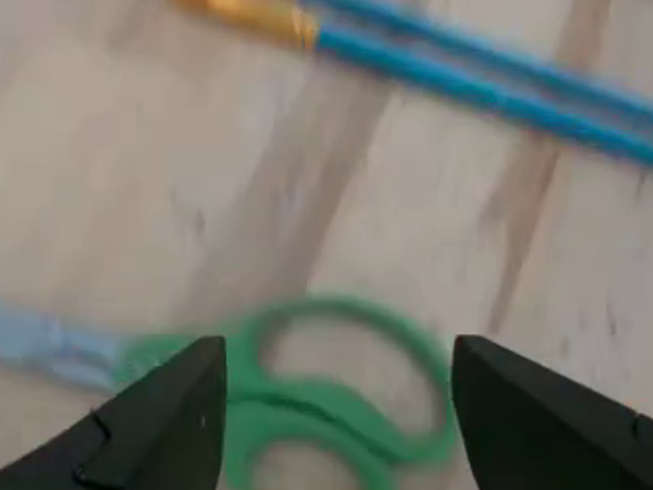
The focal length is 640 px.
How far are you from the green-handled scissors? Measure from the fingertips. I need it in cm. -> about 3.7 cm
